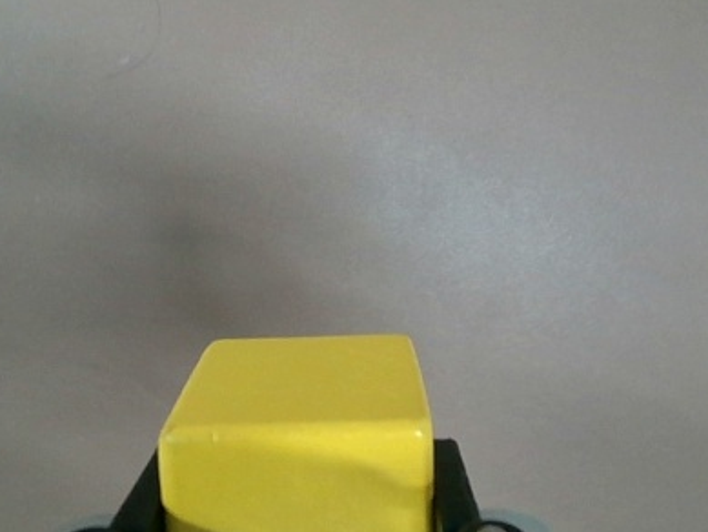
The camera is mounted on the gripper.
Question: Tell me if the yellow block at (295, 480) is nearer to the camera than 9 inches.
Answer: Yes.

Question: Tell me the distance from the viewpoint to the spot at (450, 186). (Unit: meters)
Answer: 0.318

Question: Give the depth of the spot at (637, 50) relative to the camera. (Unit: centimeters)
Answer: 31.3

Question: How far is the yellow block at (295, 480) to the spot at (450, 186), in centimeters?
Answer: 21.1

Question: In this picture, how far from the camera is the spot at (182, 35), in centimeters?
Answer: 30.8

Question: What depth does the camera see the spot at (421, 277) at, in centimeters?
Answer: 32.2

